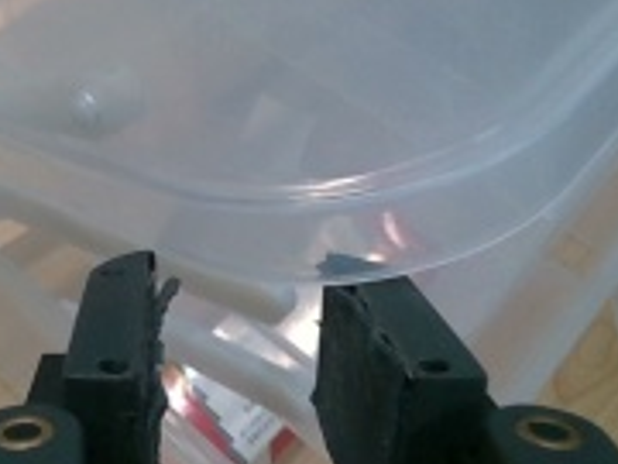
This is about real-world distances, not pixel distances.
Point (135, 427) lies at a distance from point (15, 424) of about 12 mm.
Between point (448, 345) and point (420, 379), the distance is 8 mm.
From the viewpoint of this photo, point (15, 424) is 68 mm away.
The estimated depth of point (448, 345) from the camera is 83 mm.
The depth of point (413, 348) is 82 mm.
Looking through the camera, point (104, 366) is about 75 mm away.
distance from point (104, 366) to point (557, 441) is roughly 45 mm
